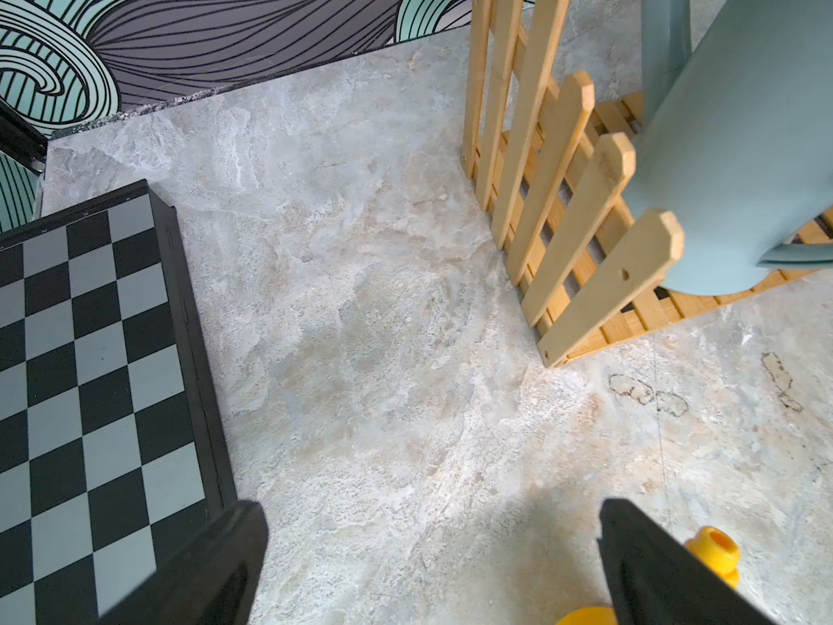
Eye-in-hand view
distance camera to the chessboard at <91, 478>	23.0 cm
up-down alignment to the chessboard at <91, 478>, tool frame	down: 10.4 cm
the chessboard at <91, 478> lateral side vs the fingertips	left
